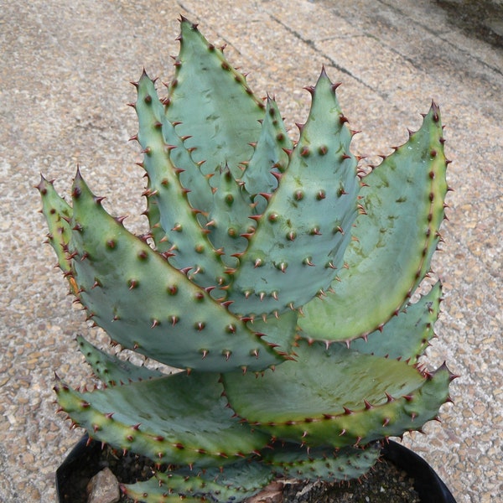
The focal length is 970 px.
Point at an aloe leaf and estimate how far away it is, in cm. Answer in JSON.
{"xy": [303, 216], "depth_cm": 49.3}
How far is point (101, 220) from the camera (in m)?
0.465
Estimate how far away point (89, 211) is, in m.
0.464
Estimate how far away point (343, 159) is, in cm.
48.9
